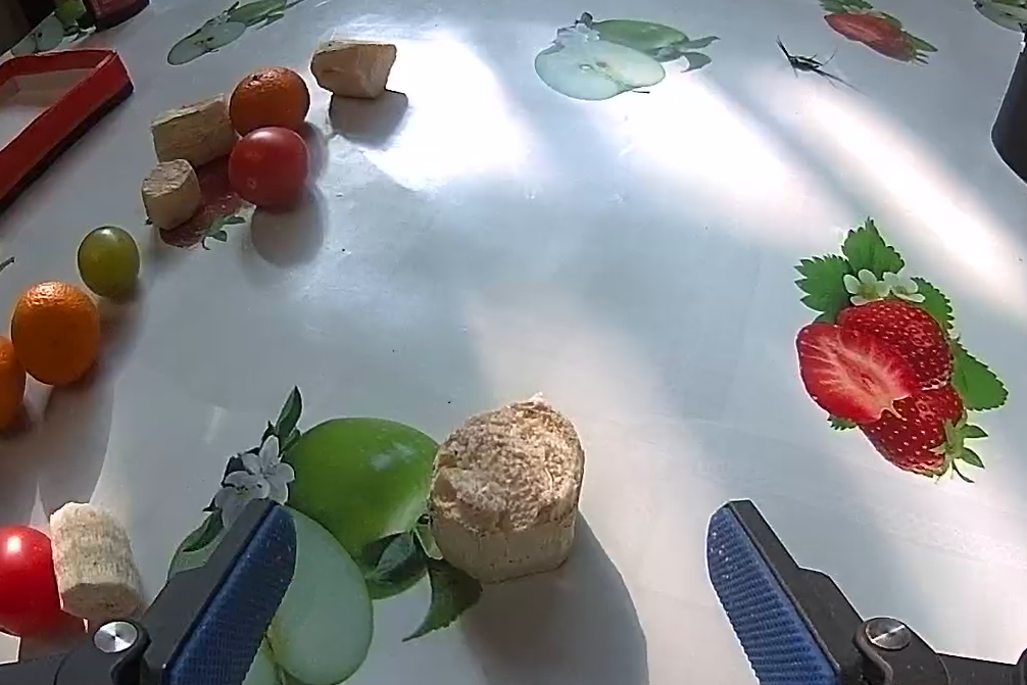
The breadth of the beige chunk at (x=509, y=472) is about 3.2 centimetres.
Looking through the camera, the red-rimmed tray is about 34.8 centimetres away.
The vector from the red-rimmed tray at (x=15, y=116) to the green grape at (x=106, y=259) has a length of 29.9 centimetres.
